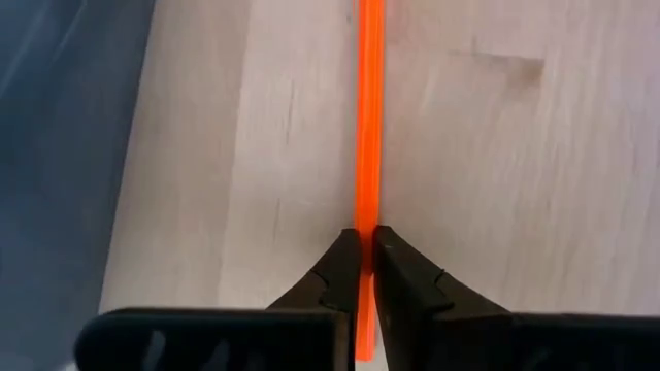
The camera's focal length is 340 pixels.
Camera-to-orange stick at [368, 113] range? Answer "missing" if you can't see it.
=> Along the camera's viewing axis, the orange stick at [368, 113] is 10 centimeters out.
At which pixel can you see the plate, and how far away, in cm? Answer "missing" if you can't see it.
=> missing
